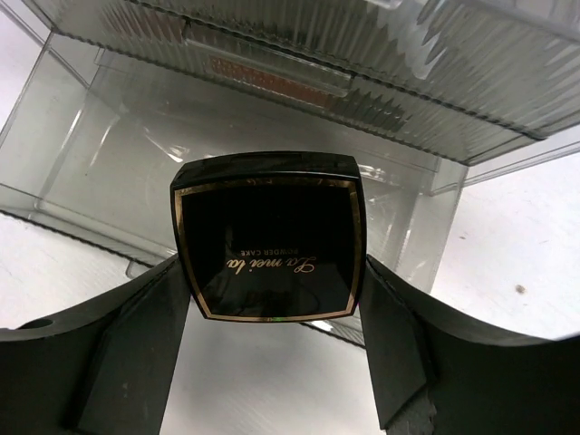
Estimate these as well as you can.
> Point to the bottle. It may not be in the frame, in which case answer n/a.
n/a
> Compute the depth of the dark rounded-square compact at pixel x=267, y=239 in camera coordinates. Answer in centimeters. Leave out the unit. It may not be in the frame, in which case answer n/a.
12.5
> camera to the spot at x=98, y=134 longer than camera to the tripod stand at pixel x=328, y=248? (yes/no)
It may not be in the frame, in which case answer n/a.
n/a
